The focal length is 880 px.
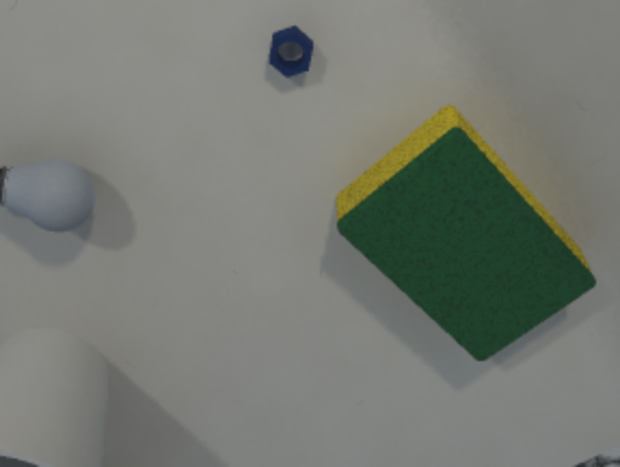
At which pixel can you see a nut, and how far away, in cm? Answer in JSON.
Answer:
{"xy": [281, 61], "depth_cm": 35.9}

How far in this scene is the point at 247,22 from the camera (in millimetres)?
356

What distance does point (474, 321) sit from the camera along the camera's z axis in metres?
0.394

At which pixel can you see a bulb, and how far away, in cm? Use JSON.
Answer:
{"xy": [35, 191], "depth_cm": 36.3}

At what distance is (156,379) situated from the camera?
0.449m

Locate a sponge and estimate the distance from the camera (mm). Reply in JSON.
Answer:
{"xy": [463, 236], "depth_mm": 371}

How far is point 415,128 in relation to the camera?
0.378m

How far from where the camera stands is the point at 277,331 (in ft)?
1.422
